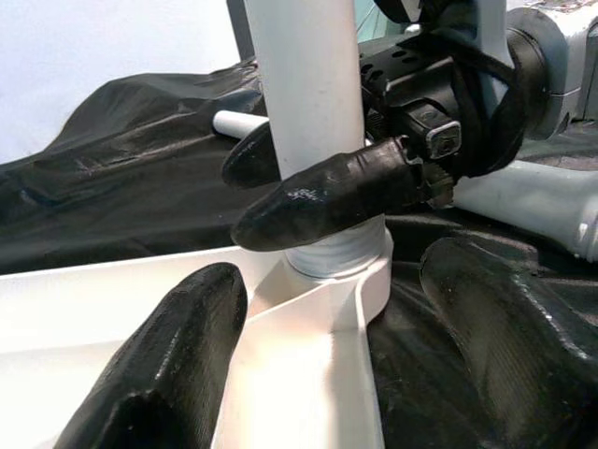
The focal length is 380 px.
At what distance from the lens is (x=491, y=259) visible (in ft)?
0.26

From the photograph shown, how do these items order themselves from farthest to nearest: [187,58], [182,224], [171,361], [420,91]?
[187,58]
[182,224]
[420,91]
[171,361]

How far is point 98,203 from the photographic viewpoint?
31.8 centimetres

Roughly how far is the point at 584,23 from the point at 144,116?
0.41 meters

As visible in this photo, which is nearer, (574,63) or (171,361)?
(171,361)

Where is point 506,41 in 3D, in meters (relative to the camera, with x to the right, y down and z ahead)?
(0.081, -0.076, 0.150)

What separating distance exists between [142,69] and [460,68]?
56.6cm

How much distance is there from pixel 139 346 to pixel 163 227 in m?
0.23

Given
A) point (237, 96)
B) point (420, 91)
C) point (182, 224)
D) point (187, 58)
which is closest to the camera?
point (420, 91)

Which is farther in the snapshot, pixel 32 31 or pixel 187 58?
pixel 187 58

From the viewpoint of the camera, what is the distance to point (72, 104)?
20.23 inches

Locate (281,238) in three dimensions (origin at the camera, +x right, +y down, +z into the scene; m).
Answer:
(-0.009, 0.003, 0.152)

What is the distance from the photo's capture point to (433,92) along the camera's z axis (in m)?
0.14

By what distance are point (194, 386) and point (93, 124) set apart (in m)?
0.49

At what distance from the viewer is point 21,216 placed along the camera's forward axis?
317mm

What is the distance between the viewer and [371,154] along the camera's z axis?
0.14 meters

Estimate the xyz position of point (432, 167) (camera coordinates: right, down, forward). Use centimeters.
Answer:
(4.8, -2.4, 14.1)

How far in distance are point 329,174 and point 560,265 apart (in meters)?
0.14

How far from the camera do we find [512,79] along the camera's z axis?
0.14 metres

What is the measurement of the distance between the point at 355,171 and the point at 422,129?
28 millimetres

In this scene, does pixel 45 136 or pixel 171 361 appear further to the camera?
pixel 45 136

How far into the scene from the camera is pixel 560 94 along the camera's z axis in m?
0.16

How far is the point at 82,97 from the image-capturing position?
521 mm
